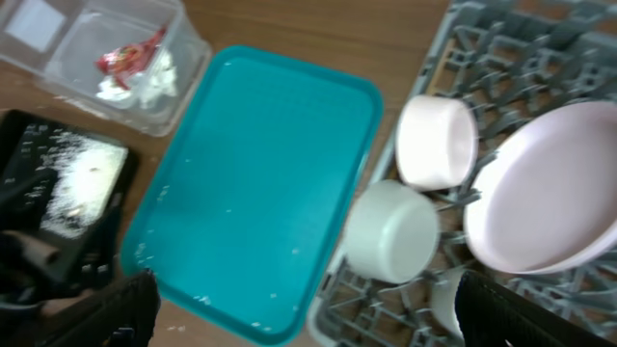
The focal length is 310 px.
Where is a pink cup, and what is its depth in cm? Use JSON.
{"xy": [436, 140], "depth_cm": 32.7}
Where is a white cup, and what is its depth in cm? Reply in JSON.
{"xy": [391, 231], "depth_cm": 30.8}
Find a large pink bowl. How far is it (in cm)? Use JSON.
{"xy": [545, 188], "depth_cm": 33.5}
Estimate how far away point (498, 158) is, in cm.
38.8
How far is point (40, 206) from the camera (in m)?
0.350
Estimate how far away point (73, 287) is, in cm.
28.7
